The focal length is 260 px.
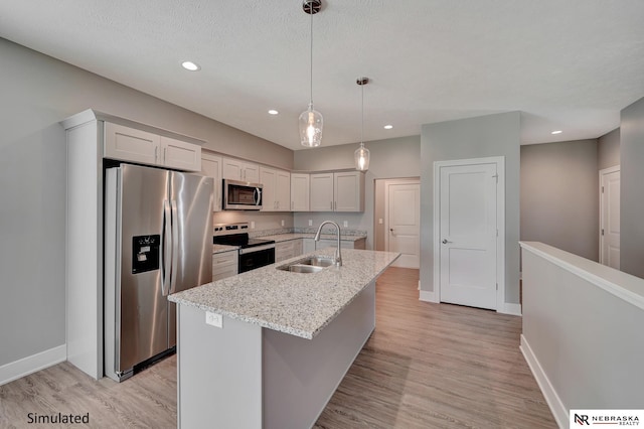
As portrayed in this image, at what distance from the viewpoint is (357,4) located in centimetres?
167

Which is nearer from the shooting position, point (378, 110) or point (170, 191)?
point (170, 191)

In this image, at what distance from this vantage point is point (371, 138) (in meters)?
4.86

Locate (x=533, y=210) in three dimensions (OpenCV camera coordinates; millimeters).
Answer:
(4270, -71, 5148)

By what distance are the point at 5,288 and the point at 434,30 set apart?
394cm

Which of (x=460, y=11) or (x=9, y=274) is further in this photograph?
(x=9, y=274)

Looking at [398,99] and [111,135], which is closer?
[111,135]

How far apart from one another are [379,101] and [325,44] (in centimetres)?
129

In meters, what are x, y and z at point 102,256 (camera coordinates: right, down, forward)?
(-1.85, 0.35, 2.15)

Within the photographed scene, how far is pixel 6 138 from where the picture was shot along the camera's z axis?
2080 mm

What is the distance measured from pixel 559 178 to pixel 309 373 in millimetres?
5982

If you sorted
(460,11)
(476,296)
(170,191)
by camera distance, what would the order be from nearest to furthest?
1. (460,11)
2. (170,191)
3. (476,296)

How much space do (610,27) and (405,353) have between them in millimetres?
3105

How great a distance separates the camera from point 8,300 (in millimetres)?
2084

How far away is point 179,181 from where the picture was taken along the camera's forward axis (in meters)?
2.52

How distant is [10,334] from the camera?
6.86ft

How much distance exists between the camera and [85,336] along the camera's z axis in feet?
7.29

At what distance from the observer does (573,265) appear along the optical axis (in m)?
1.58

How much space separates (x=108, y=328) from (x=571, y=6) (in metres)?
4.16

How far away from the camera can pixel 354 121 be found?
391 centimetres

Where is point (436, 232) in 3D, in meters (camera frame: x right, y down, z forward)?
(1.77, 0.27, 3.96)

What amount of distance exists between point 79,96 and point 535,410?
466cm

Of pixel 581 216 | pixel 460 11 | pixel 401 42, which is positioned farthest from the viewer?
pixel 581 216
